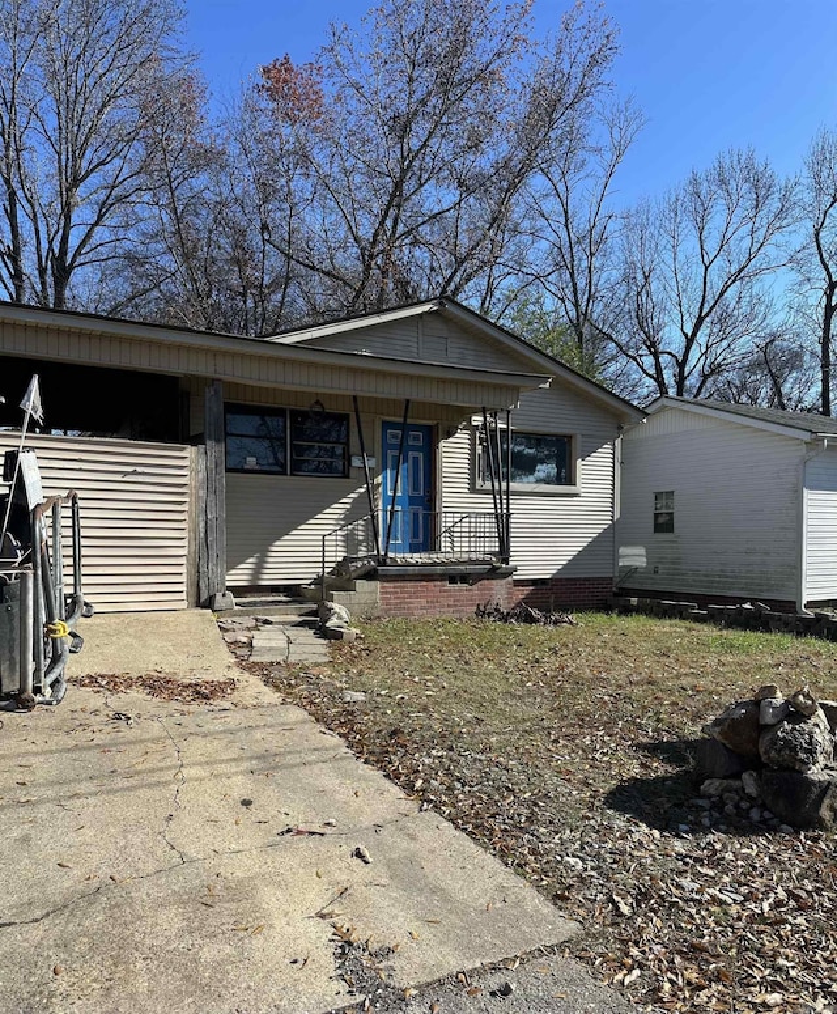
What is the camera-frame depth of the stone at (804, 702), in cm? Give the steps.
Edge pixels: (795, 691), (811, 717)
Actual size across the view ~ 17.4 cm
Size in pixels = sqrt((811 - 795)**2 + (717 - 691)**2) = 31 px
Focal length ~ 760 px
Distance from the camera = focal length * actual size / size in pixels = 760 * 17.4 / 31 = 426.6 cm
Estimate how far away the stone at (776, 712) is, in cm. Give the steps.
Edge pixels: (759, 711), (789, 711)
Actual size across the view ~ 17.6 cm
Size in pixels = 789 - 759 = 30 px
Distance from the camera = focal length * actual size / size in pixels = 760 * 17.6 / 30 = 445.9 cm
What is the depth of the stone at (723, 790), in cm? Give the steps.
Edge pixels: (699, 788), (741, 788)
Actual size across the view ~ 24.8 cm
Size in pixels = 741 - 699 = 42 px
Distance from the camera = focal length * actual size / size in pixels = 760 * 24.8 / 42 = 448.8 cm
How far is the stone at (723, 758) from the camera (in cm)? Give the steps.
Edge pixels: (693, 758), (745, 758)
Actual size across the view ~ 31.6 cm
Size in pixels = 745 - 693 = 52 px
Distance from the camera = focal length * actual size / size in pixels = 760 * 31.6 / 52 = 461.8 cm
